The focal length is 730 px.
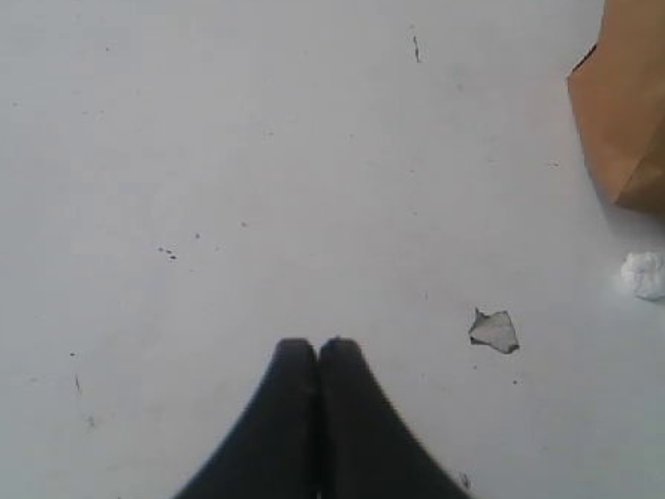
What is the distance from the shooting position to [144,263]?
0.308m

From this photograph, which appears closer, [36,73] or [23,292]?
[23,292]

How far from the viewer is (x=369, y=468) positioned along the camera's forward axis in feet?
0.266

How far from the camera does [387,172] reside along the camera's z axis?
373mm

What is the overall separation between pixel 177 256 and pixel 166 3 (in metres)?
0.209

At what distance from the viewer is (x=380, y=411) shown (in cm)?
9.4

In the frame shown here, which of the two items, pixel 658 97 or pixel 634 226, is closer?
pixel 658 97

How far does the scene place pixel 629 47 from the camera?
35.1 centimetres

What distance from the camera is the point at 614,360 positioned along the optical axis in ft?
1.039

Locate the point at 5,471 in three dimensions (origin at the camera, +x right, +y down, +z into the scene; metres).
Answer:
(-0.107, 0.072, 0.244)

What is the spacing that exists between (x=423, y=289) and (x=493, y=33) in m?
0.239

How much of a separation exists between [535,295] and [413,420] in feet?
0.299

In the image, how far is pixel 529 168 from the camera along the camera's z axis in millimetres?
395

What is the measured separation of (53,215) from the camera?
318 mm

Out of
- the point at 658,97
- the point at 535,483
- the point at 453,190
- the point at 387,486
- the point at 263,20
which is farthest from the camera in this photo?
the point at 263,20

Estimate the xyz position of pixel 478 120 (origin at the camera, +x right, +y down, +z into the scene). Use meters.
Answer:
(0.083, -0.073, 0.417)

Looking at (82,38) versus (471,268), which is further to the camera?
(82,38)

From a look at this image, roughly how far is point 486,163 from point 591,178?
0.186 ft

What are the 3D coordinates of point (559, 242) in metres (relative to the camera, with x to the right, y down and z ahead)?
(0.109, -0.004, 0.359)

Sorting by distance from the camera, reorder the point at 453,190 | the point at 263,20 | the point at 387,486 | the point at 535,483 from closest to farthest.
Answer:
the point at 387,486 < the point at 535,483 < the point at 453,190 < the point at 263,20

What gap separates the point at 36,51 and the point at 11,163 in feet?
0.302

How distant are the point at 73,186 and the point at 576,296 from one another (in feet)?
0.762

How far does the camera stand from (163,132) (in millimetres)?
366
